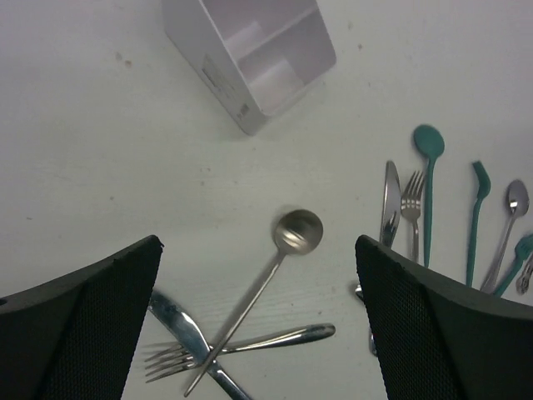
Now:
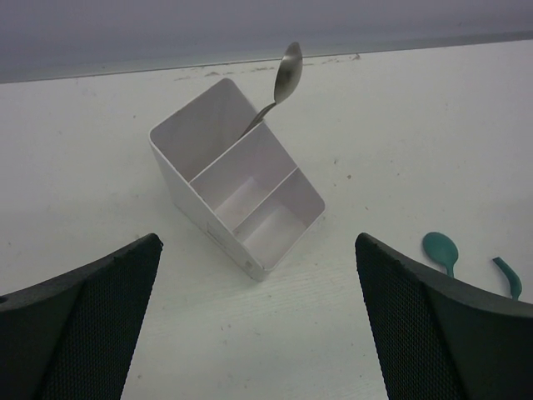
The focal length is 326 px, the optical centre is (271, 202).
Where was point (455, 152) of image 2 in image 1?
[473, 49]
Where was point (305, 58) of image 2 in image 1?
out of view
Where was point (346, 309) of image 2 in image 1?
[327, 177]
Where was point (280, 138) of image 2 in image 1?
out of view
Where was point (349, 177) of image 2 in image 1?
[360, 47]
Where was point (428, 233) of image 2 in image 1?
[421, 125]
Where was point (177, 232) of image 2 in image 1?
[166, 63]
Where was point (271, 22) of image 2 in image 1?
out of view
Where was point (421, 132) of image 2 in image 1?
[446, 17]
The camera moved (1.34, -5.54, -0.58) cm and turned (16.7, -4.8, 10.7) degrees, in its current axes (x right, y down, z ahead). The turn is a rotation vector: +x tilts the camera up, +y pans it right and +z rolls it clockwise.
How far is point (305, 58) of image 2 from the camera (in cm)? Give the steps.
Same point in image 1: out of view, so can't triangulate
Depth ≈ 49.5 cm
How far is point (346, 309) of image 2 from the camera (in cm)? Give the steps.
Same point in image 1: (327, 177)
Lens distortion: small
With the camera's turn undone = (327, 177) rotated by (-16.7, 4.8, -10.7) degrees = (360, 260)
Shift in y = 260 - 309 = -49 px
Pixels from centre = 260 - 202 = 58 px
Depth = (focal length * move down - pixels from centre * move ahead) / shift = (326 * (-5.54) - 58 * (-0.58)) / (-49) = (-1806.04 - (-33.64)) / (-49) = -1772.4 / (-49) = 36.2 cm
